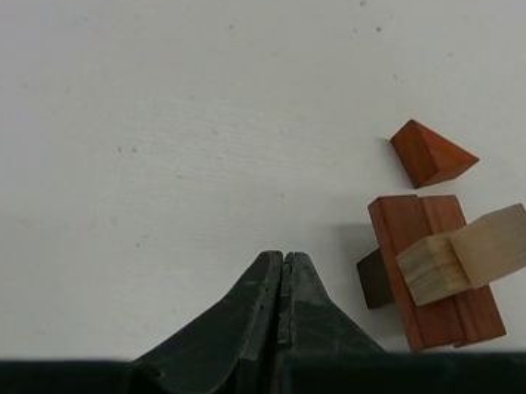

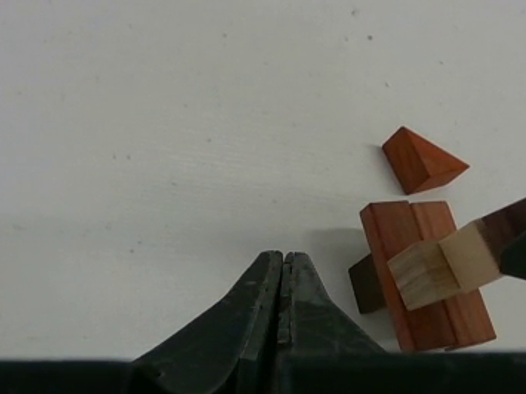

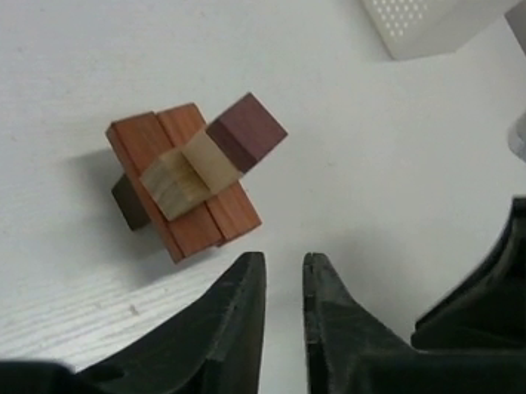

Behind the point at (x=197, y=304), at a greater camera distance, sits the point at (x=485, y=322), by 22 cm.
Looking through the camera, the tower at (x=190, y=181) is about 30 cm away.
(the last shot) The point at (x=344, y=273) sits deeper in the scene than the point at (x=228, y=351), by 33 cm.
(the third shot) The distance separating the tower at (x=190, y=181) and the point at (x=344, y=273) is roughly 17 cm.
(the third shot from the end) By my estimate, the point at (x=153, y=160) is 33 cm from the camera.
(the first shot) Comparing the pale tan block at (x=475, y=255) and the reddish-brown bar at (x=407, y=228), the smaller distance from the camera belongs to the pale tan block.
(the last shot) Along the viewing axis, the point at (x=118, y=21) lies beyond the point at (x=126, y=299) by 8 cm.
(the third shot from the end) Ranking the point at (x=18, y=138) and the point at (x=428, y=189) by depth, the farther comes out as the point at (x=428, y=189).
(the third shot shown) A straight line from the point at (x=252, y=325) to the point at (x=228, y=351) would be 3 cm long.
